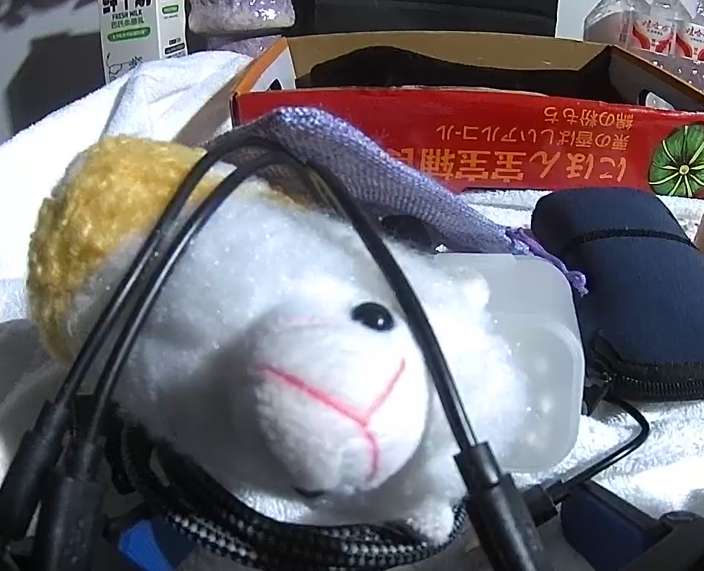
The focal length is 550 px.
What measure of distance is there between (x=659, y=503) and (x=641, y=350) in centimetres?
4.7

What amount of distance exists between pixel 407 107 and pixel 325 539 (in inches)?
9.94

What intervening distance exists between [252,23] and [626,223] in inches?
17.91

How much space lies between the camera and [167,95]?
38.9cm

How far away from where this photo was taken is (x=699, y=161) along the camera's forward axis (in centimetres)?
30.6

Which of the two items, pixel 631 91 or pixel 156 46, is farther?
pixel 156 46

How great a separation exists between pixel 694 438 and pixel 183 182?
6.40 inches

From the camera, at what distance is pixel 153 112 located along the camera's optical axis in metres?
0.369

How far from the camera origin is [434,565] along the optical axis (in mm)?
127

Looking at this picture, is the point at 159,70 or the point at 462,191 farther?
the point at 159,70

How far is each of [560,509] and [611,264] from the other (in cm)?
9.8

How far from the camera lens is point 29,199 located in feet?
0.996

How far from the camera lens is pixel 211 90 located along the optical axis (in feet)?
1.400

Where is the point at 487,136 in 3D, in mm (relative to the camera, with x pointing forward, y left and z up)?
(307, -77, 88)

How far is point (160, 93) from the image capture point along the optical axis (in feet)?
1.255

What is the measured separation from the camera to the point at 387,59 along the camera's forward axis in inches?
18.68

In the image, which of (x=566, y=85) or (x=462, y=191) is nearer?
(x=462, y=191)

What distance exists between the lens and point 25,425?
149 mm

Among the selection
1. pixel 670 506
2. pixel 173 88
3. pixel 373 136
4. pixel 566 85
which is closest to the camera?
pixel 670 506

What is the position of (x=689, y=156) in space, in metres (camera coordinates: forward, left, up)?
(0.304, -0.214, 0.090)

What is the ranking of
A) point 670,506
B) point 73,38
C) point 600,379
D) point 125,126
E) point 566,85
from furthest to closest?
1. point 73,38
2. point 566,85
3. point 125,126
4. point 600,379
5. point 670,506

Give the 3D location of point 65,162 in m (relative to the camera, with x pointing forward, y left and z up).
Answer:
(0.336, 0.194, 0.088)

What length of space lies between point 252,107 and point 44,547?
272 mm
